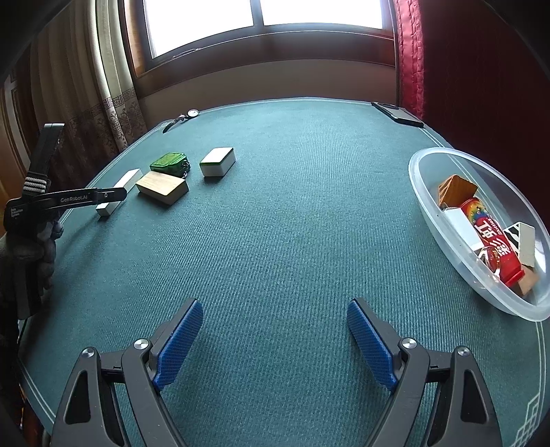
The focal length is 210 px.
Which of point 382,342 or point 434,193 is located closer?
point 382,342

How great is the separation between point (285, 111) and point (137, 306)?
1.414ft

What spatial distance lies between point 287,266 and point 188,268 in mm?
76

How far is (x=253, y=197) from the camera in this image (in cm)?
19.9

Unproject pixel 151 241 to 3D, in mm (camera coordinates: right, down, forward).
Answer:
(-119, -1, 177)

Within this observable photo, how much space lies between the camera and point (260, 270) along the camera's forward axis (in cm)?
14.7

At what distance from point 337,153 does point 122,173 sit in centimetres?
38.2

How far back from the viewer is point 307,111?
1.243 feet

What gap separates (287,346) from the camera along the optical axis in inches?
4.39

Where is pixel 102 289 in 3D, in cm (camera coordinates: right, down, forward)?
(-16.4, 4.4, 14.7)

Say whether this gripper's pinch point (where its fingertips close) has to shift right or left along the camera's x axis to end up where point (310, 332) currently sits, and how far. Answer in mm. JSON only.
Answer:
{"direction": "right", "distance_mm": 19}

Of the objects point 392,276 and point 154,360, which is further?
point 392,276

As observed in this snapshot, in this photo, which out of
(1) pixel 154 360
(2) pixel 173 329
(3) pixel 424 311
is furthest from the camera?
(3) pixel 424 311

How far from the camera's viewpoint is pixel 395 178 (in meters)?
0.203

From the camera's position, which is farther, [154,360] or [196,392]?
[196,392]

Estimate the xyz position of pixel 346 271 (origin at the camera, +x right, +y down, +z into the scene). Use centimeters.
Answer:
(4.8, 1.9, 13.9)

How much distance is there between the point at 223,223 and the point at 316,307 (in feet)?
0.349

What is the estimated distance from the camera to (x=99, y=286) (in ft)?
0.492

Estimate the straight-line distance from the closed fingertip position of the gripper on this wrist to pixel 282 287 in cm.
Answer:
1.0

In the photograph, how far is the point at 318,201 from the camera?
18.6 cm

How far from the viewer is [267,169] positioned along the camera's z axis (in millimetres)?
231

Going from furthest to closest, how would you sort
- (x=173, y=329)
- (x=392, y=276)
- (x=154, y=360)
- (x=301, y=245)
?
1. (x=301, y=245)
2. (x=392, y=276)
3. (x=173, y=329)
4. (x=154, y=360)

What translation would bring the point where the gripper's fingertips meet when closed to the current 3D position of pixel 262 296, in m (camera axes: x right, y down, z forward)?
(-0.010, -0.002, 0.005)

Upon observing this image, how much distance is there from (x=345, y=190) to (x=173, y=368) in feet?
0.640

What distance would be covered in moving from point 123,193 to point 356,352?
1.010 ft

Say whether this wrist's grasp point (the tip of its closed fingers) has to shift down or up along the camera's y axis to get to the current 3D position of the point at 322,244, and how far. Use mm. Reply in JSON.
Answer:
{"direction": "up", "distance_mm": 35}

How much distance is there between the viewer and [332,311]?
12.2cm
